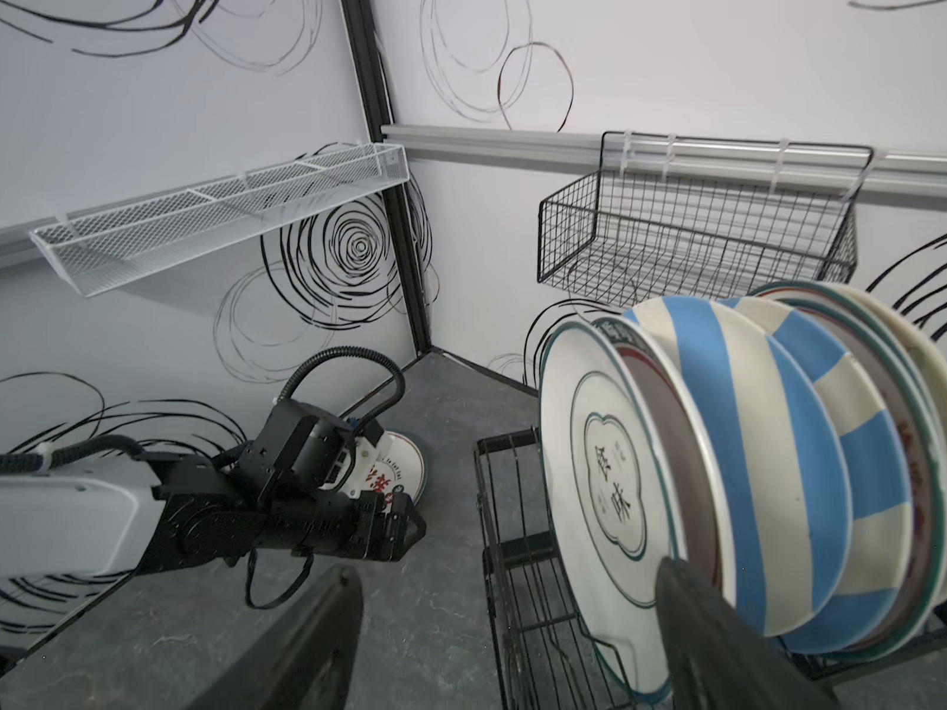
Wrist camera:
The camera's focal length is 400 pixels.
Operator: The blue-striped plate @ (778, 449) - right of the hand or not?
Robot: Yep.
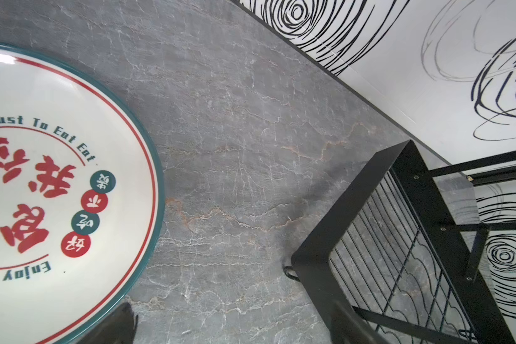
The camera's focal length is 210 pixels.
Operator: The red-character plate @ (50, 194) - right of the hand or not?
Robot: Nope.
